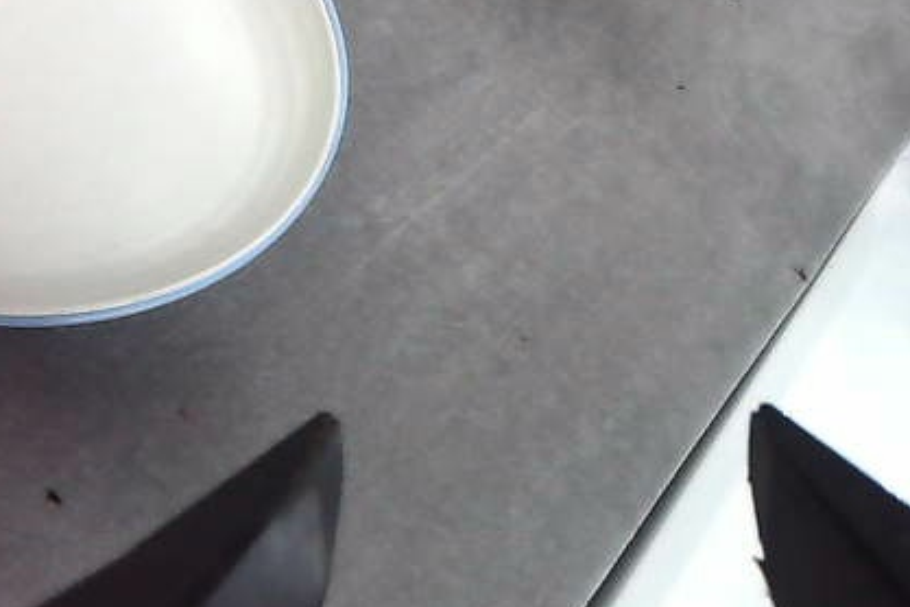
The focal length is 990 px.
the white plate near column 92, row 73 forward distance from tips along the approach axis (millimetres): 204
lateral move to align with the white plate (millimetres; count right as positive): -145
